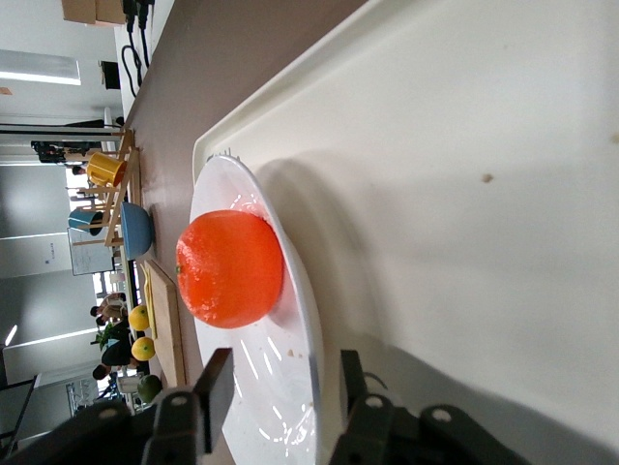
**Question:** Roughly how far is pixel (179, 183) from the orange near (230, 268) in the actual scene? A rough figure will do.
**Answer:** 35 cm

**Question:** closer one? pixel (253, 55) / pixel (436, 384)
**Answer:** Pixel (436, 384)

**Question:** Locate the beige tray and estimate the distance from the camera (cm).
**Answer:** (464, 145), 12 cm

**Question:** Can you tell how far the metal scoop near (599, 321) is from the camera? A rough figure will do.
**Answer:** I don't see a metal scoop.

